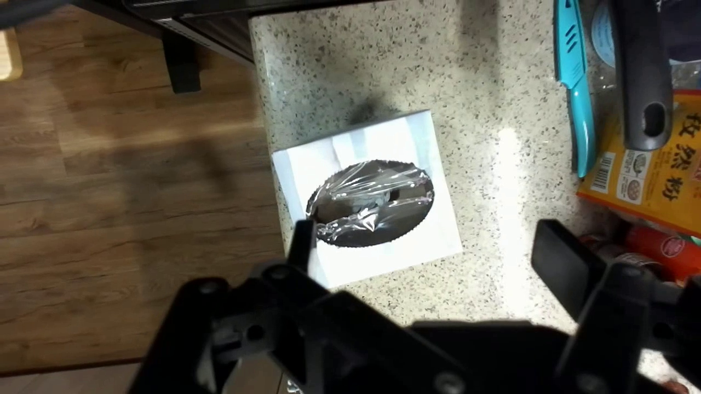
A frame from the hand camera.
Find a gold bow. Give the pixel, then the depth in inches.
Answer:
I can't answer that: there isn't a gold bow in the photo.
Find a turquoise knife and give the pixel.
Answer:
(578, 98)
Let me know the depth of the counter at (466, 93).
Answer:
Maybe 16.1 in.
